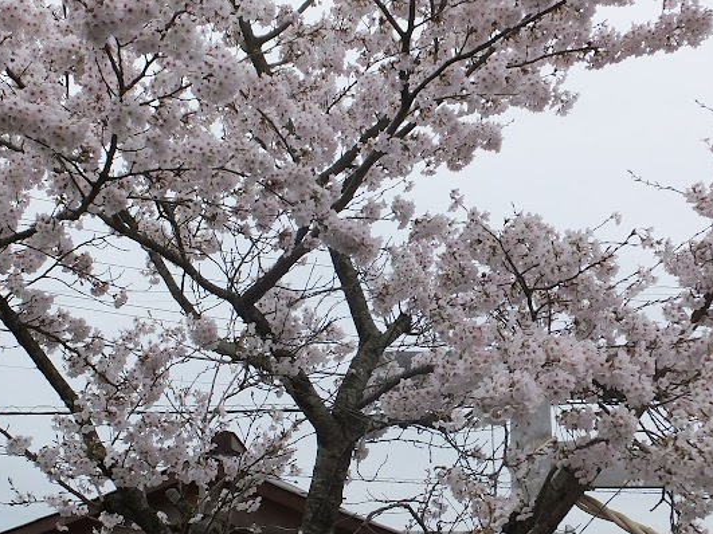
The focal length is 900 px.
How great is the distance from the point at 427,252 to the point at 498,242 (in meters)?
1.09

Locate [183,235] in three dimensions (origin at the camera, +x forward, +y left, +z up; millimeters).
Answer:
(5440, 1042, 188)

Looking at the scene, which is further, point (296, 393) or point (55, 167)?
point (296, 393)

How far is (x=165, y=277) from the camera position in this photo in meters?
5.04

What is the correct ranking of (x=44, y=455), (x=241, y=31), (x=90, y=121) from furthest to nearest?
(x=241, y=31), (x=44, y=455), (x=90, y=121)

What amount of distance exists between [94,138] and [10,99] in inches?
19.7

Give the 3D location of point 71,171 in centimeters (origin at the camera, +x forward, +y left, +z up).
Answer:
(384, 120, 40)

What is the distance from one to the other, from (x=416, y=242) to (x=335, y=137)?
81cm

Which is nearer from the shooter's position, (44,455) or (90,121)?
(90,121)

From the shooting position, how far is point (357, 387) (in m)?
4.61

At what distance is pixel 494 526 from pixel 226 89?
77.4 inches

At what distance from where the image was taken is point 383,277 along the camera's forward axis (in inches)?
194

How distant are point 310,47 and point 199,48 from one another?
7.21 ft

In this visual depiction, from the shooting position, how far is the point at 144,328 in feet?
17.3

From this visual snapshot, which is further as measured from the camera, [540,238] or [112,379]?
[112,379]

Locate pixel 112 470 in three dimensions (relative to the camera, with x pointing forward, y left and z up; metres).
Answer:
(4.21, 1.15, -0.96)

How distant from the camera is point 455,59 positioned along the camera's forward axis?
3.92 m

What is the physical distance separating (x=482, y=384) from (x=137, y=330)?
264 centimetres

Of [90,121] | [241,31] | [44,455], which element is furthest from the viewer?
[241,31]

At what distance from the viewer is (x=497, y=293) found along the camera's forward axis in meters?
4.35

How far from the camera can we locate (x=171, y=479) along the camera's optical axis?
535cm

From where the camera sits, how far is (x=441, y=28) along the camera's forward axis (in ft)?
13.8

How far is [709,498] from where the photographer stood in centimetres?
317
